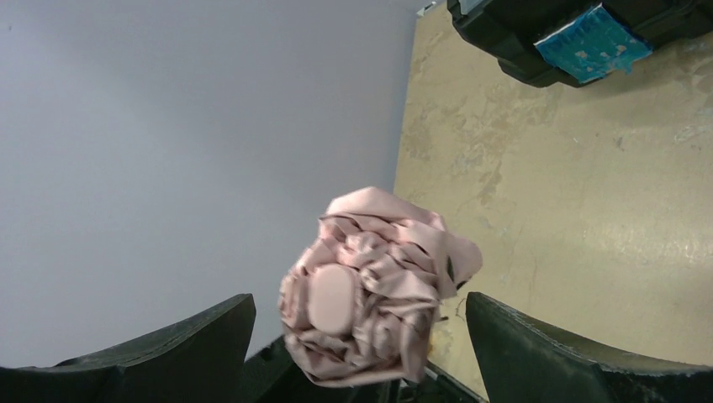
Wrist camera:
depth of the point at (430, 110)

29.2 inches

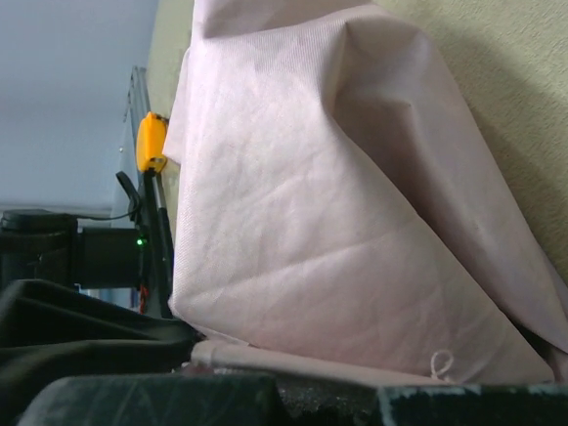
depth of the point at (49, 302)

6.3 inches

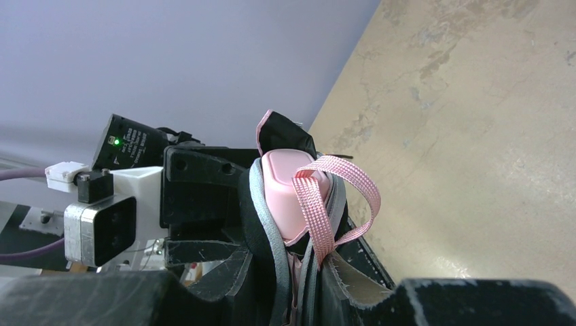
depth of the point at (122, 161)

10.3 inches

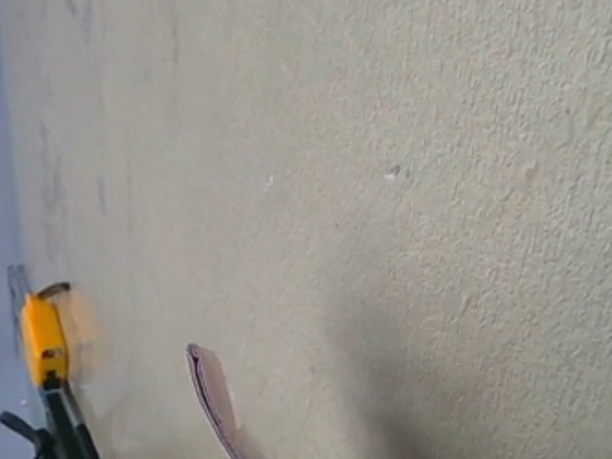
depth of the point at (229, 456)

9.0 inches

